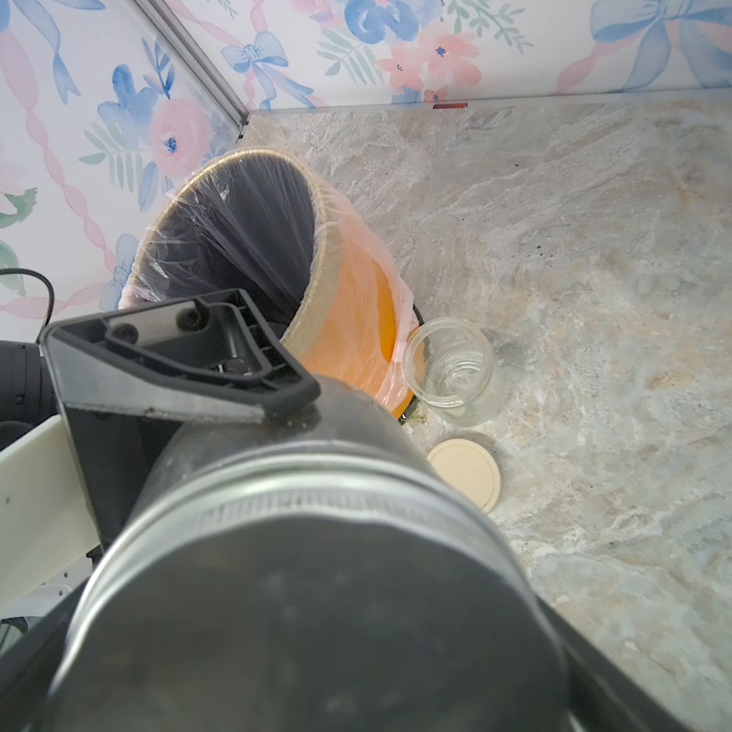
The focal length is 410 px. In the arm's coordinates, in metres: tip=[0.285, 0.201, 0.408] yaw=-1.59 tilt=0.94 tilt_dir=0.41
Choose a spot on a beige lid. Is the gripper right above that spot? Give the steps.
Beige lid: at (463, 461)
Going straight down, the gripper lands at: (500, 551)
Offset right in the picture ≈ -0.026 m
Offset up in the picture ≈ 0.086 m
Picture right, in the arm's axes = (cos(yaw), sin(yaw)) = (cos(-1.59), sin(-1.59)) = (-0.019, -1.000)
Picture up, in the arm's axes = (-sin(yaw), cos(yaw)) = (1.000, -0.019)
Move = offset right * picture right + offset up * picture up = -0.026 * (-0.019, -1.000) + 0.086 * (1.000, -0.019) = (0.086, 0.024) m
Target = tip + move = (0.285, 0.201) + (0.086, 0.024) = (0.371, 0.225) m
Distance to move = sqrt(0.086^2 + 0.024^2) = 0.089 m
Lined up (within 0.02 m)? 0.089 >= 0.02, so no
